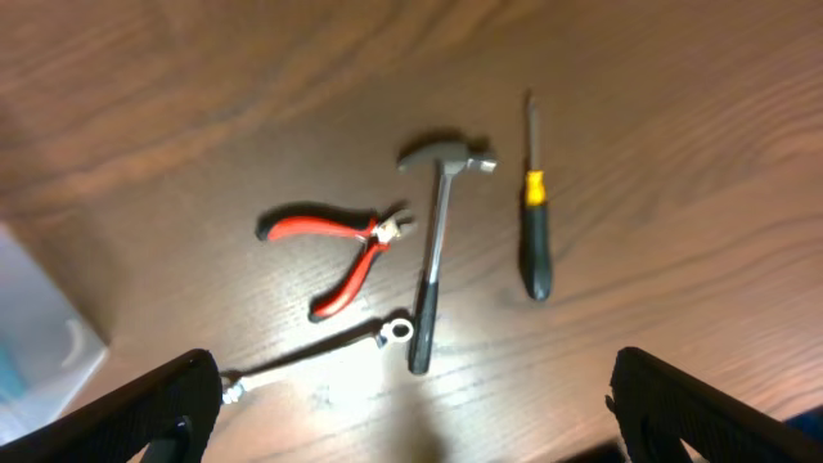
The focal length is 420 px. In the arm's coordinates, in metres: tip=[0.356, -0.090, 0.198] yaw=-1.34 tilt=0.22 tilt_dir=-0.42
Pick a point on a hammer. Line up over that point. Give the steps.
Hammer: at (453, 154)
Going straight down, the gripper lands at: (370, 204)
Gap right in the image ≈ 0.056 m
Gap up in the image ≈ 0.035 m
Image right, in the arm's axes = (cos(yaw), sin(yaw)) = (cos(-1.34), sin(-1.34)) = (0.229, -0.973)
Image up, in the arm's axes = (-sin(yaw), cos(yaw)) = (0.973, 0.229)
Move = gap right × image right + gap up × image up = 0.056 × (0.229, -0.973) + 0.035 × (0.973, 0.229) = (0.047, -0.046) m
Target = tip + move = (0.356, -0.090) + (0.047, -0.046) = (0.403, -0.136) m
Length of the move = √(0.047² + (-0.046)²) = 0.066 m
Already lined up (within 0.02 m)? 0.066 ≥ 0.02, so no
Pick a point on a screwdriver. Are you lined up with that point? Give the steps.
Screwdriver: at (535, 261)
Going straight down, the gripper lands at: (370, 204)
Gap right in the image ≈ 0.121 m
Gap up in the image ≈ -0.042 m
Image right, in the arm's axes = (cos(yaw), sin(yaw)) = (cos(-1.34), sin(-1.34)) = (0.229, -0.973)
Image up, in the arm's axes = (-sin(yaw), cos(yaw)) = (0.973, 0.229)
Move = gap right × image right + gap up × image up = 0.121 × (0.229, -0.973) + (-0.042) × (0.973, 0.229) = (-0.013, -0.127) m
Target = tip + move = (0.356, -0.090) + (-0.013, -0.127) = (0.343, -0.217) m
Length of the move = √((-0.013)² + (-0.127)²) = 0.128 m
Lined up (within 0.02 m)? 0.128 ≥ 0.02, so no
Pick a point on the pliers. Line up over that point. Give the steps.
Pliers: at (376, 232)
Going straight down, the gripper lands at: (370, 204)
Gap right in the image ≈ 0.004 m
Gap up in the image ≈ -0.018 m
Image right, in the arm's axes = (cos(yaw), sin(yaw)) = (cos(-1.34), sin(-1.34)) = (0.229, -0.973)
Image up, in the arm's axes = (-sin(yaw), cos(yaw)) = (0.973, 0.229)
Move = gap right × image right + gap up × image up = 0.004 × (0.229, -0.973) + (-0.018) × (0.973, 0.229) = (-0.017, -0.008) m
Target = tip + move = (0.356, -0.090) + (-0.017, -0.008) = (0.339, -0.098) m
Length of the move = √((-0.017)² + (-0.008)²) = 0.019 m
Already lined up (within 0.02 m)? 0.019 < 0.02, so yes
